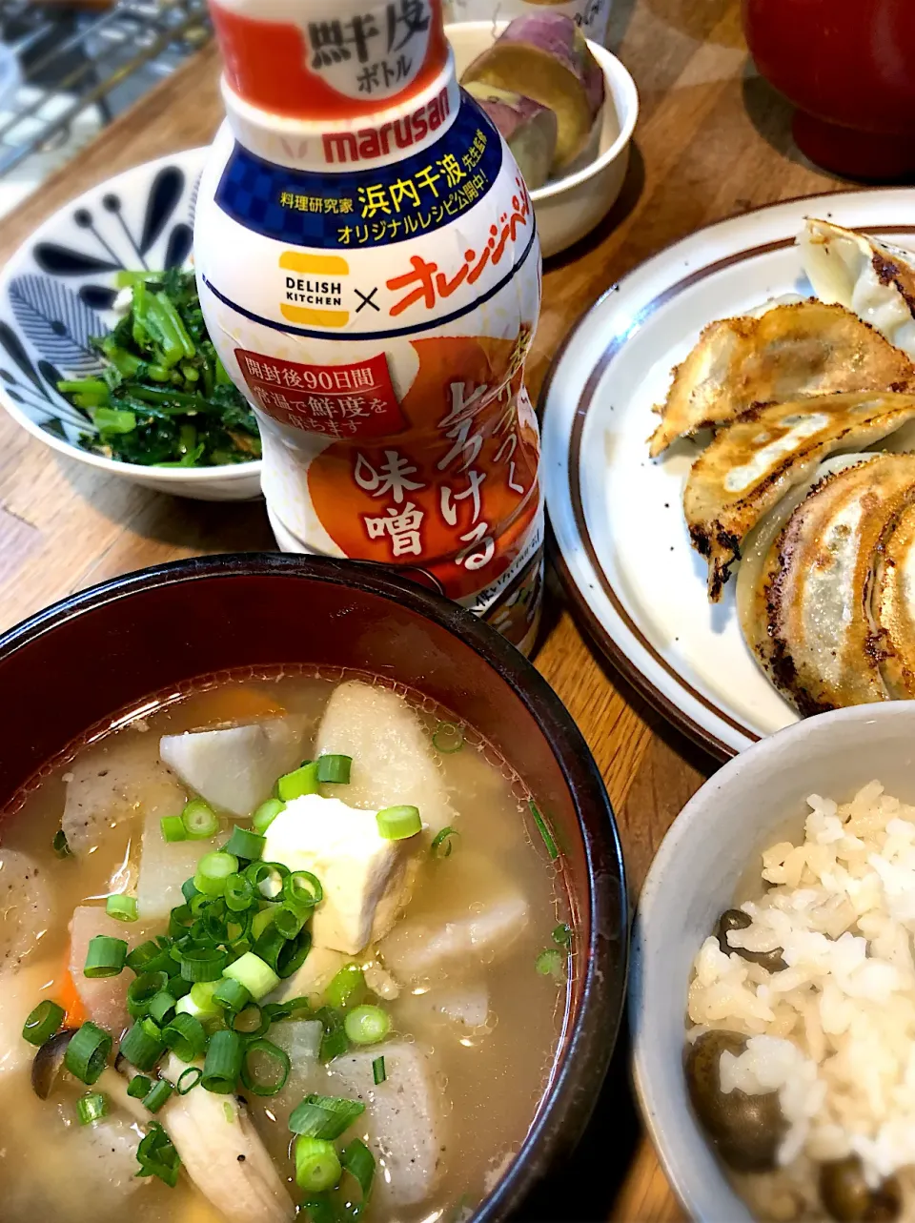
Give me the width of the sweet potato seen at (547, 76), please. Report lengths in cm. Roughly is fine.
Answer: 4
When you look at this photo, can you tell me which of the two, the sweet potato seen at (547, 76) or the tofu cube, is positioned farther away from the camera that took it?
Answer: sweet potato
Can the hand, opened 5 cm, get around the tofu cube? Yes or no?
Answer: Yes
